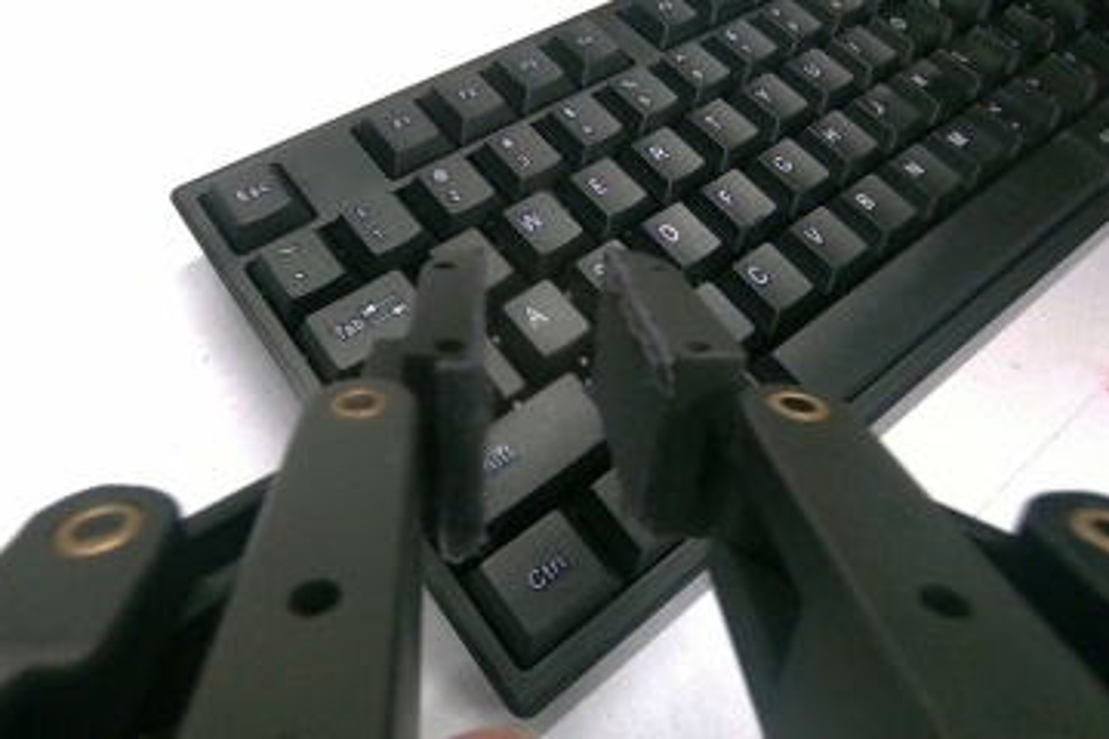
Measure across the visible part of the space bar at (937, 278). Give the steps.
Physical size ≈ 1.7 cm
Endpoints: (911, 244), (958, 305)
Apparent size = sqrt((958 - 911)^2 + (305 - 244)^2) = 77 px
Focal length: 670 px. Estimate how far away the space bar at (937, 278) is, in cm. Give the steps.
Distance from the camera = focal length * physical size / apparent size = 670 * 1.7 / 77 = 14.8 cm
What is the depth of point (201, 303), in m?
0.152
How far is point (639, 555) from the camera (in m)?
0.114
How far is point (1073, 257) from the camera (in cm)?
17.5
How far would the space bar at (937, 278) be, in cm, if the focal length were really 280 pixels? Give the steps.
Distance from the camera = focal length * physical size / apparent size = 280 * 1.7 / 77 = 6.2 cm
